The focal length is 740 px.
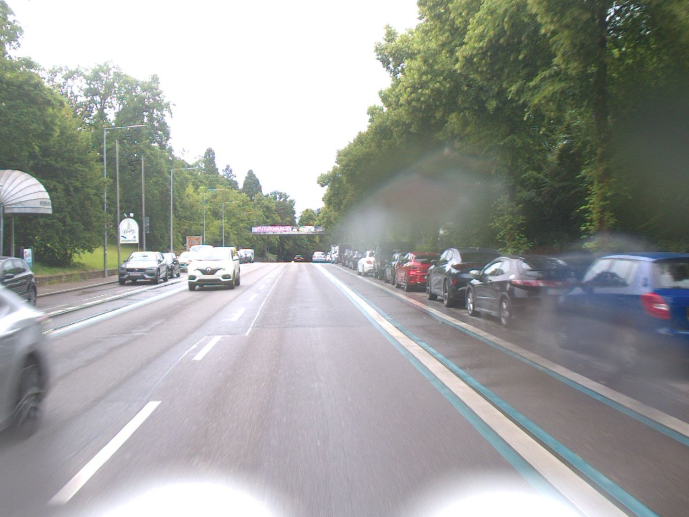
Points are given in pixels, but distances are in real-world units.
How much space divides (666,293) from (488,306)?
25.2ft

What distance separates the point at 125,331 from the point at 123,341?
1.84 metres

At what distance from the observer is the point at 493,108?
26586 millimetres

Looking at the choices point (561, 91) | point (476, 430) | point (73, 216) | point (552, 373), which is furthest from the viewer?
point (73, 216)

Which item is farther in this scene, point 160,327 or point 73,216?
point 73,216

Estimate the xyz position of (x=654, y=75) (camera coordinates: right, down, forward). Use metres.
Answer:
(8.29, -4.66, 19.73)

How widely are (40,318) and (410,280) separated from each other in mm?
21611

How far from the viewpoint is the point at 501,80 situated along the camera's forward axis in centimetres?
2024

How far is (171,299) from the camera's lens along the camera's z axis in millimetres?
23817

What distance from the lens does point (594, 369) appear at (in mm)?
9657

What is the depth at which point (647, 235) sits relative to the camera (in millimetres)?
27768

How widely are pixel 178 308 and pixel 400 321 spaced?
22.4ft

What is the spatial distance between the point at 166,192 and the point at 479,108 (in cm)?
5510

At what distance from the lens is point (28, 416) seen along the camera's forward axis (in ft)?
20.5

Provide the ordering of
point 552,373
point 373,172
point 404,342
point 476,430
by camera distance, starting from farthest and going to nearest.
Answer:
point 373,172 → point 404,342 → point 552,373 → point 476,430

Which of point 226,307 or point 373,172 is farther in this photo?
point 373,172

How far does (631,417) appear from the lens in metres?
6.92

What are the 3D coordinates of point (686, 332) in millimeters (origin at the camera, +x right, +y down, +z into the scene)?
(4113, 845, 8919)

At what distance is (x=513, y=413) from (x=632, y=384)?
2.15 meters

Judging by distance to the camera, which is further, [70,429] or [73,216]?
[73,216]

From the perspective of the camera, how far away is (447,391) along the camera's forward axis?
809 cm

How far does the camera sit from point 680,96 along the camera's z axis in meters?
20.6

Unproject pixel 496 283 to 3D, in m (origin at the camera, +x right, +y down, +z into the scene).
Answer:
(3.26, 0.51, 15.96)
